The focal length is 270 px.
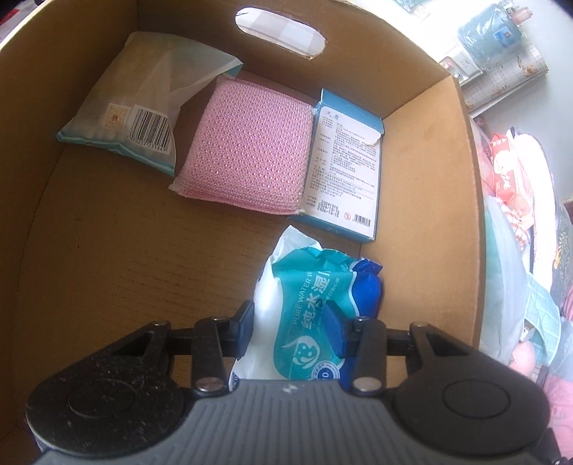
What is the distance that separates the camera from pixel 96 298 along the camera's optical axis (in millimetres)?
140

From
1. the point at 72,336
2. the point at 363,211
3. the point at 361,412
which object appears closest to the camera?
the point at 361,412

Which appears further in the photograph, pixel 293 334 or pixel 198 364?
pixel 293 334

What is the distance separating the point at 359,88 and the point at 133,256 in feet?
0.76

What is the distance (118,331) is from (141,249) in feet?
0.19

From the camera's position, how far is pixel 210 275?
17.4 centimetres

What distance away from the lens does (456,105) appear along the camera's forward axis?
155mm

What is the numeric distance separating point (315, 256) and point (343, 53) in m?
0.17

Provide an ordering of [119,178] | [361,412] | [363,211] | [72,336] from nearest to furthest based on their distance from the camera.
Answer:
[361,412] → [72,336] → [119,178] → [363,211]

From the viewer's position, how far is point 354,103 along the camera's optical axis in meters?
0.23

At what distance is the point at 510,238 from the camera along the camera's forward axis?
0.575ft

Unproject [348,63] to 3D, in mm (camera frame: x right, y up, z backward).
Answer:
(49, 154, -184)

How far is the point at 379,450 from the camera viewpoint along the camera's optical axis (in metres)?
0.04

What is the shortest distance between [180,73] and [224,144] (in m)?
0.07

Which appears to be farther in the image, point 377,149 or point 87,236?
point 377,149

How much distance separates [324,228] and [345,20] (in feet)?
0.55

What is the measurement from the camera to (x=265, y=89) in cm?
19.3

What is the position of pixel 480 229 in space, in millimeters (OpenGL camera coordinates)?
(112, 10, -129)

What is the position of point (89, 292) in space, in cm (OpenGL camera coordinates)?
(-13.1, -3.1, -13.9)

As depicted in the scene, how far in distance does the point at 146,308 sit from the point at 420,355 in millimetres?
157

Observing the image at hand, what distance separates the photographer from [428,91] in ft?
0.60

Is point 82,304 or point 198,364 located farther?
point 82,304

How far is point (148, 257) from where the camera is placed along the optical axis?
159 mm
